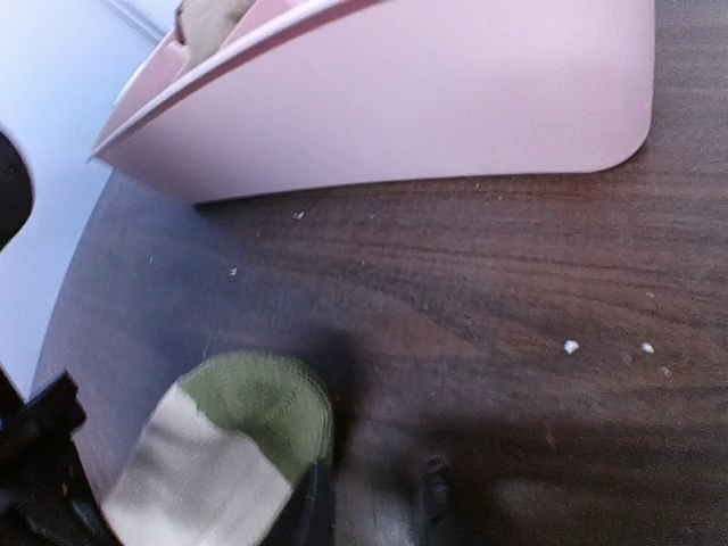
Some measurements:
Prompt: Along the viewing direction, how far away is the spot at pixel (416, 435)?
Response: Maybe 10.8 cm.

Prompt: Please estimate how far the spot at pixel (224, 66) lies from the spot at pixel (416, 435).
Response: approx 12.2 cm

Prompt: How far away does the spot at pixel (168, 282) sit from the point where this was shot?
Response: Close to 23.3 cm.

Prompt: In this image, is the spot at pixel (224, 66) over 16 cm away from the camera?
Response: no

